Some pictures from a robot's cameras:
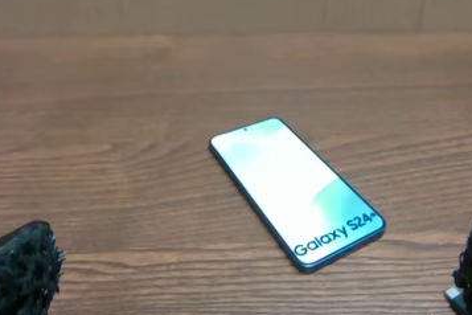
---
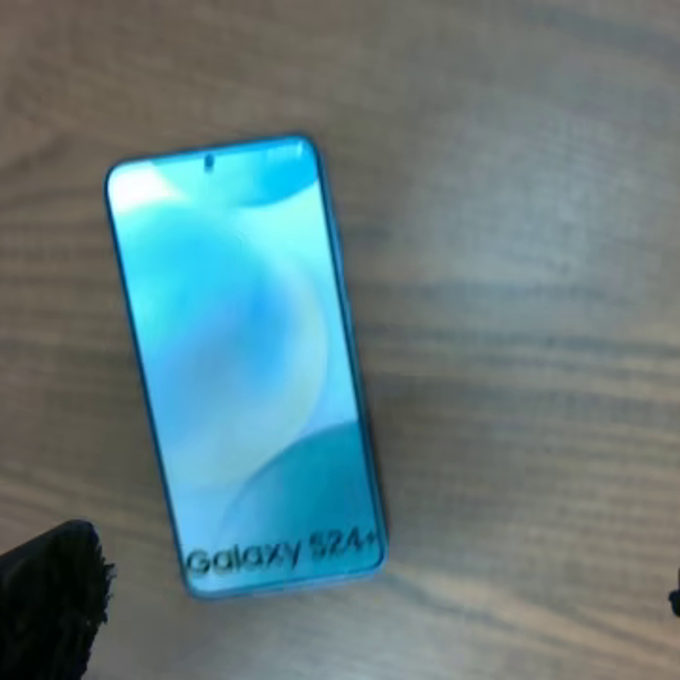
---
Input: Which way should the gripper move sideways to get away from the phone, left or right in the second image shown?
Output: right
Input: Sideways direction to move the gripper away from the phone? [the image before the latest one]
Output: left
